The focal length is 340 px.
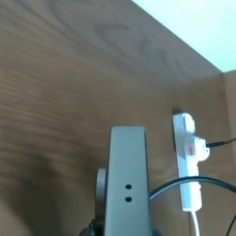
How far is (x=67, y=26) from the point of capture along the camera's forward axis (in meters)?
0.49

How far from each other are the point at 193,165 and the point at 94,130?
0.30 meters

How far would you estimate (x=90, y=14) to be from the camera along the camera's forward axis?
21.24 inches

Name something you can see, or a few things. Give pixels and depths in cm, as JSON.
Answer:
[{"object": "socket", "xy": [189, 146], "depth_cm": 68.0}]

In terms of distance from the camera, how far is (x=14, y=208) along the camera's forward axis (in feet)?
1.18

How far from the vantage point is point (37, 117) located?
1.340 ft

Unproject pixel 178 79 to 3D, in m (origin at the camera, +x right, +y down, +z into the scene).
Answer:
(0.145, -0.092, 0.802)

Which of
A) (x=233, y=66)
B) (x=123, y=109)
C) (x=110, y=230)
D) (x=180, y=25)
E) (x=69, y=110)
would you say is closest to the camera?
(x=110, y=230)

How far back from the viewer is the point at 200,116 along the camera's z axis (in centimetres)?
88.2

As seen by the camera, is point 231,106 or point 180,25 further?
point 231,106

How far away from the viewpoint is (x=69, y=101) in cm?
46.3

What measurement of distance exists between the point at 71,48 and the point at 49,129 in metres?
0.13

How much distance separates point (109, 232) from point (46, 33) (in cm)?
40.9

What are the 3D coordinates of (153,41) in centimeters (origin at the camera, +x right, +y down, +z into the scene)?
(7.7, -16.1, 71.8)

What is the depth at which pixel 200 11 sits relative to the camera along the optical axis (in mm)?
736

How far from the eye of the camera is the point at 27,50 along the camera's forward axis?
413 millimetres

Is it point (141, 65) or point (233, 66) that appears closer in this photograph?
point (141, 65)

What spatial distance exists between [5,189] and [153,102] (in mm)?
382
